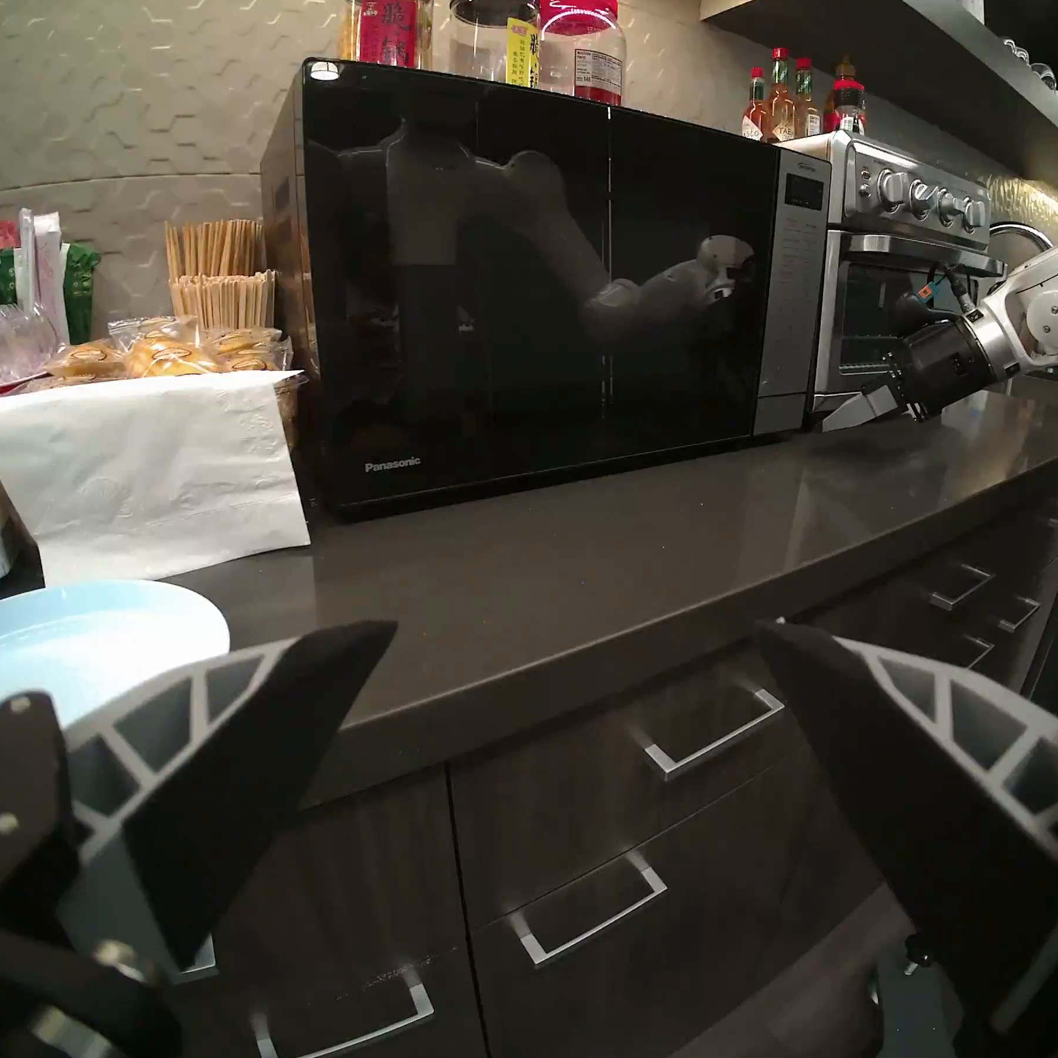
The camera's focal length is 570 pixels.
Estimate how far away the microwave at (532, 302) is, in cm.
42.9
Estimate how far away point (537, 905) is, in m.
0.34
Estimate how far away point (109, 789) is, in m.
0.06
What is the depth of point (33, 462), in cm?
26.8
